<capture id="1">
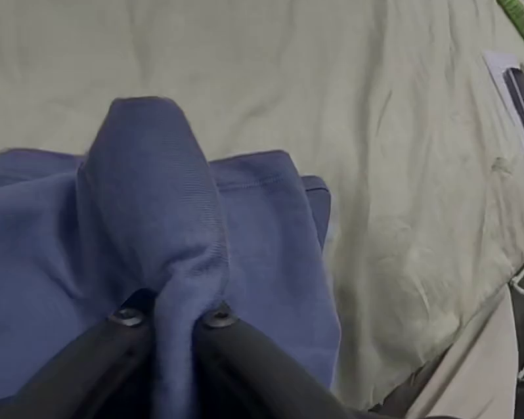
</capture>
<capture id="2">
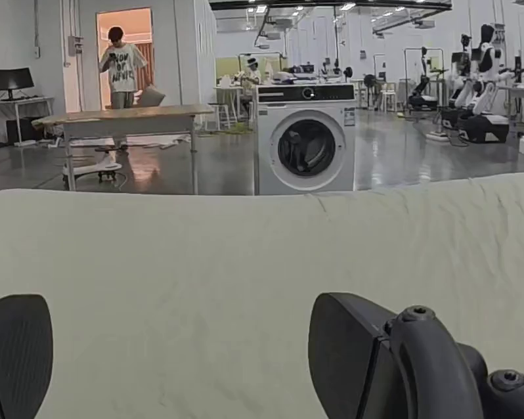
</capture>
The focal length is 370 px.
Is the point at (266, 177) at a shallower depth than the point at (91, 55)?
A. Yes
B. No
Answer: A
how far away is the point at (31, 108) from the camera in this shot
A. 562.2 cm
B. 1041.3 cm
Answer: A
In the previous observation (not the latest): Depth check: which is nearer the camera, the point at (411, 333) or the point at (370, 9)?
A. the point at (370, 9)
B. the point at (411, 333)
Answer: B
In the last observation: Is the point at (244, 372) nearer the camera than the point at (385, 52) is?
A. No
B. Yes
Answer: B
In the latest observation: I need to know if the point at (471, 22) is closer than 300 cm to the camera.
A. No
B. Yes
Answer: A
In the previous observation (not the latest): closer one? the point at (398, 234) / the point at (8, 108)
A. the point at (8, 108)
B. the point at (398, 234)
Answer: A
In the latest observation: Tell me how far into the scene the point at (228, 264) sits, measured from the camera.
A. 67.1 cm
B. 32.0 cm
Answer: A
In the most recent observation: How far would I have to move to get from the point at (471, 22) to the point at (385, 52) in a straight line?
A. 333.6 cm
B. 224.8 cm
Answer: B
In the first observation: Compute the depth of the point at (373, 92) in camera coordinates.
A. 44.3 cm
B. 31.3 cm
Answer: B
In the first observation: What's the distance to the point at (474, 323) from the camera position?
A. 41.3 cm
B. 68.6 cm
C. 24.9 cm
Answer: A
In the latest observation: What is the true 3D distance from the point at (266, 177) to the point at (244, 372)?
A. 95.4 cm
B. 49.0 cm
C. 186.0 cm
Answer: C
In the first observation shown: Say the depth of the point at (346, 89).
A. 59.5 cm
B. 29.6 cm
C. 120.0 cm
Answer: B
